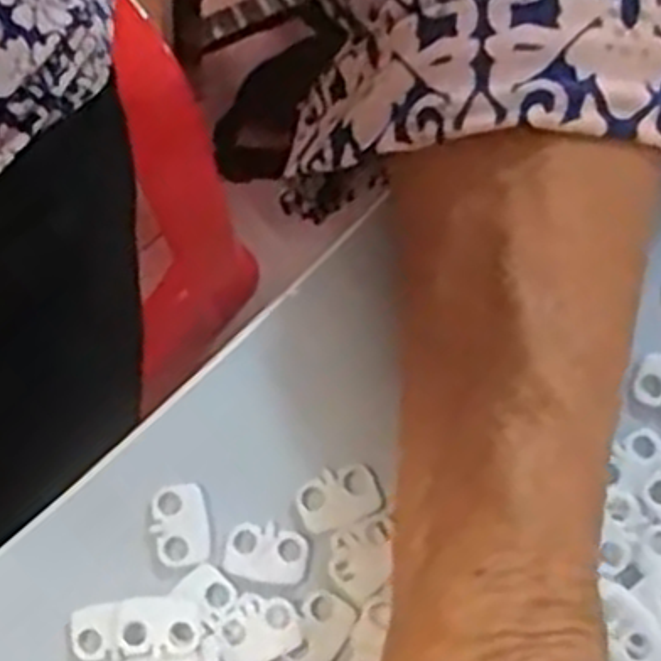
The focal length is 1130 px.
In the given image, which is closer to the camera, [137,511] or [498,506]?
[498,506]

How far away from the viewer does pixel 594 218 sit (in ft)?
0.717

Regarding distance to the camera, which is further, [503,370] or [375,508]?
[375,508]

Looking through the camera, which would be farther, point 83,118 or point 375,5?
point 83,118

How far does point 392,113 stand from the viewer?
23.7 centimetres

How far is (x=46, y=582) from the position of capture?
9.66 inches

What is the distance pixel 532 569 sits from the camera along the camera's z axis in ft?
0.640

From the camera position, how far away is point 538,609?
0.632 ft

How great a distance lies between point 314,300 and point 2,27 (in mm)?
172

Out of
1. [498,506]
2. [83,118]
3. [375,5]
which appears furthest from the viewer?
[83,118]

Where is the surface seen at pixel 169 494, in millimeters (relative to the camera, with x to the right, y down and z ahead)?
(-36, 37, 250)

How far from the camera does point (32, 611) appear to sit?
9.60 inches

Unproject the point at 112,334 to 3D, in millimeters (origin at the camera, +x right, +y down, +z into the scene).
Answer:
(-90, 2, 460)

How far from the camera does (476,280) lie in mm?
221

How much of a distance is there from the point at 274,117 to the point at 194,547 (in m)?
0.849

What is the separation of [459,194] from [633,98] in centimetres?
3.7

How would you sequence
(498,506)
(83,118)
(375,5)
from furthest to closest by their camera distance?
(83,118)
(375,5)
(498,506)

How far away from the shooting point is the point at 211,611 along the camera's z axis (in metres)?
0.244

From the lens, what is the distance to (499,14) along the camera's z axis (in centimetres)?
22.5

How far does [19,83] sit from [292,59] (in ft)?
2.366

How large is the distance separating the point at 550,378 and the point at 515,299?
0.016 meters

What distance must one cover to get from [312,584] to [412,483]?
0.042 m

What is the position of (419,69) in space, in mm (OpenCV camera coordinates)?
(17, -52, 232)
